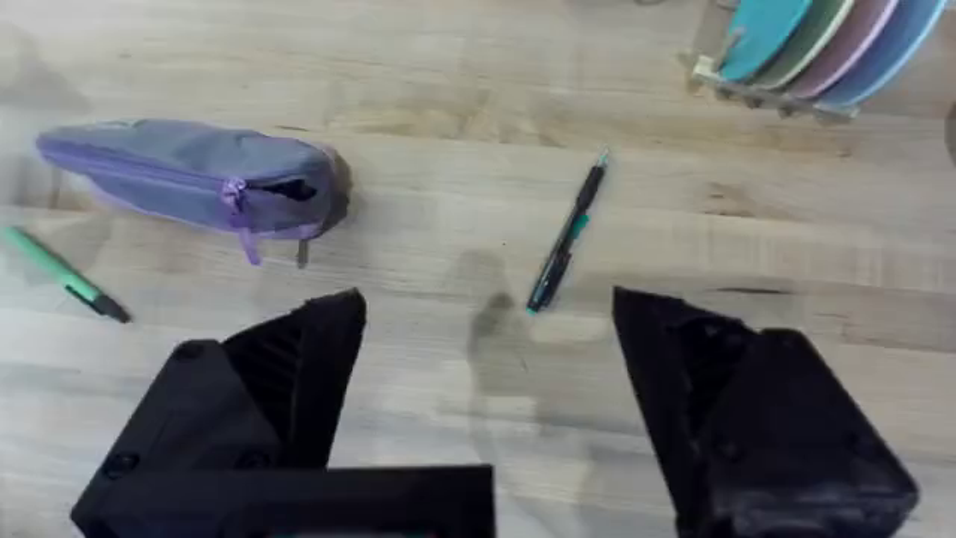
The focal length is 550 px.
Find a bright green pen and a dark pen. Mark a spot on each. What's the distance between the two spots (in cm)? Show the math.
Bright green pen: pixel (67, 277), depth ≈ 47.3 cm
Dark pen: pixel (568, 230), depth ≈ 44.1 cm
Offset across the image ≈ 43.1 cm
Depth offset = 47.3 - 44.1 = 3.2 cm
Total distance = √(offset across the image² + depth offset²) = √(43.1² + 3.2²) = 43.2 cm
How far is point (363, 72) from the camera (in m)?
0.476
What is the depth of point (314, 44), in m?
0.483
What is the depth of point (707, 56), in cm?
45.1
